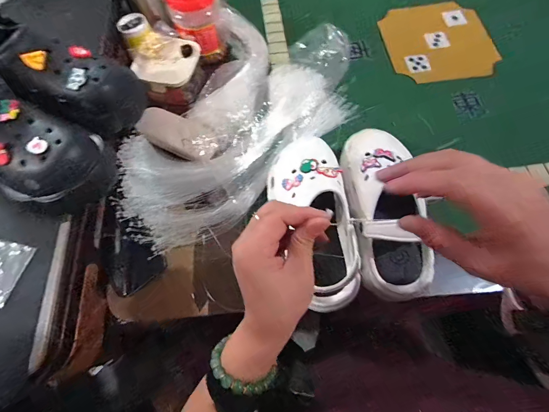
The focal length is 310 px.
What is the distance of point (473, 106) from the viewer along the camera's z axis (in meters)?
0.583

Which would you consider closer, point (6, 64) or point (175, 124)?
point (6, 64)

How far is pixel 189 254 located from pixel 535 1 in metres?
1.069

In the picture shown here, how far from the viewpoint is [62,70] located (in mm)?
397

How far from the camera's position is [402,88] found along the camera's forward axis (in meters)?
0.623

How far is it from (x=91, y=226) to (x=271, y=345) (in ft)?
1.097

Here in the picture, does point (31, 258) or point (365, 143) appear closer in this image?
point (31, 258)

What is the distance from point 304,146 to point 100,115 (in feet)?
0.934

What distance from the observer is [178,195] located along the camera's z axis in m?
0.509

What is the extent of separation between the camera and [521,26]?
34.16 inches

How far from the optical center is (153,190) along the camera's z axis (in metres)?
0.505

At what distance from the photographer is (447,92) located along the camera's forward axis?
0.603 meters

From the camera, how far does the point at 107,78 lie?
405mm

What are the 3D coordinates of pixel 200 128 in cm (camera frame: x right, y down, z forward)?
(-12.8, -13.5, 53.8)

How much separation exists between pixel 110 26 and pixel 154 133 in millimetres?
227

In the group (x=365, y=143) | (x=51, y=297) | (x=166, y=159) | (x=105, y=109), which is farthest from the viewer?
(x=166, y=159)

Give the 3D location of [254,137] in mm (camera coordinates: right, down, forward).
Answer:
(-33, -116, 525)

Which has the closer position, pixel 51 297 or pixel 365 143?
pixel 51 297

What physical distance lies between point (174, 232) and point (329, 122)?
331 millimetres

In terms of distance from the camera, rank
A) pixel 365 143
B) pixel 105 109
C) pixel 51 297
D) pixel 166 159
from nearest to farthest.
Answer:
pixel 51 297, pixel 105 109, pixel 365 143, pixel 166 159

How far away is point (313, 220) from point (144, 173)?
36.1 cm

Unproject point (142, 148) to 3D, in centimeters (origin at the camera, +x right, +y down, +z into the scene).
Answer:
(-22.4, -9.8, 52.6)

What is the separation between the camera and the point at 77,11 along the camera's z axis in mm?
555
